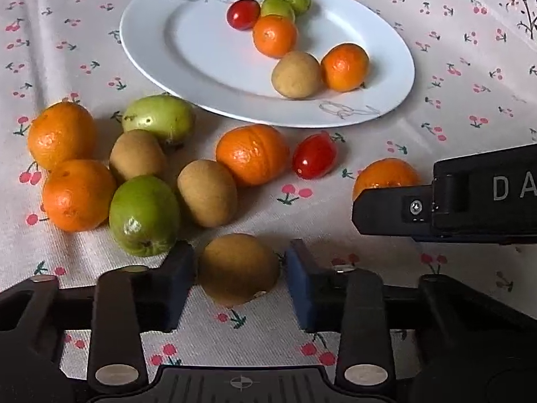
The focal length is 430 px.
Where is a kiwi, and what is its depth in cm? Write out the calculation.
Location: (237, 267)
Edge pixels: (200, 285), (271, 250)
Size in the image = √((271 - 200)² + (285 - 250)²) = 79 px
Physical size ≈ 2.8 cm
Depth = focal length × physical size / size in the image = 430 × 2.8 / 79 = 15.2 cm
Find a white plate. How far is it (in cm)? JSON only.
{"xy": [180, 41], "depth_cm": 27.9}
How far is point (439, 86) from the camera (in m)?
0.290
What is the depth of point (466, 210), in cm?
8.8
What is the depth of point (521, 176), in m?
0.072
